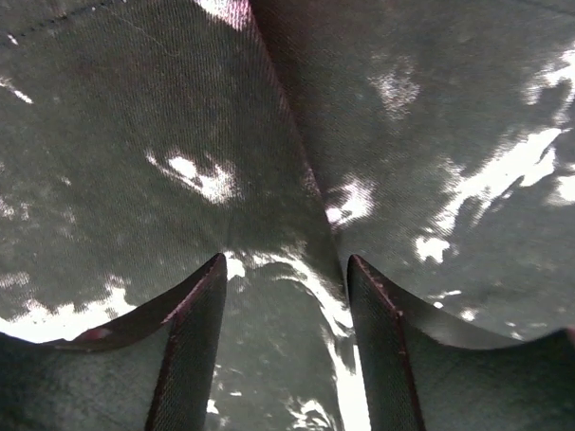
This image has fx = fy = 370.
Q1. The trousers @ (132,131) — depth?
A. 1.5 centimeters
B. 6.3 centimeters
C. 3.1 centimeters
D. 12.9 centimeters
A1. D.

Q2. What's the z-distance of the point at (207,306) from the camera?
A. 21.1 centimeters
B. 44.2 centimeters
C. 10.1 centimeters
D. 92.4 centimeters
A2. C.

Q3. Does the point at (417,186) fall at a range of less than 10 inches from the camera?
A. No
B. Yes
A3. B.

